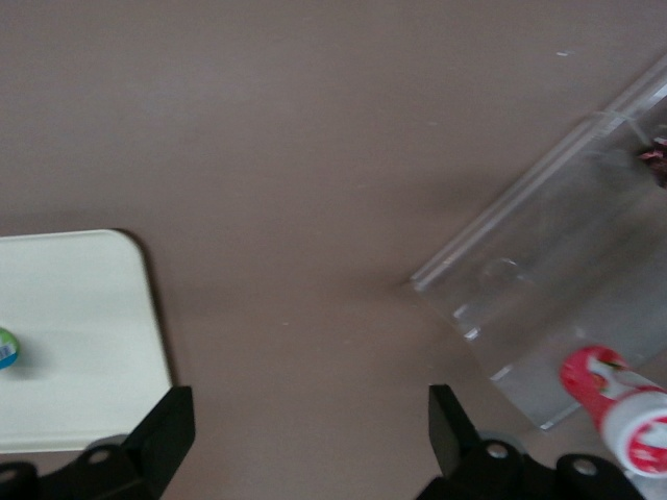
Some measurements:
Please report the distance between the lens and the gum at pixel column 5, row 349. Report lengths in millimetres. Maybe 441 millimetres.
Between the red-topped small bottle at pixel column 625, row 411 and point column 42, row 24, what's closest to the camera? Pretty sure it's the red-topped small bottle at pixel column 625, row 411.
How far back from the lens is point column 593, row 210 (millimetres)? About 385 millimetres from the camera.
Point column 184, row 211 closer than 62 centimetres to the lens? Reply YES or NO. YES
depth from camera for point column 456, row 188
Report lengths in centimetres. Looks like 38.6 centimetres.
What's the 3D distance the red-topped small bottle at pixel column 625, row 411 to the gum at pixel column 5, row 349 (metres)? Best guess: 0.586 metres.
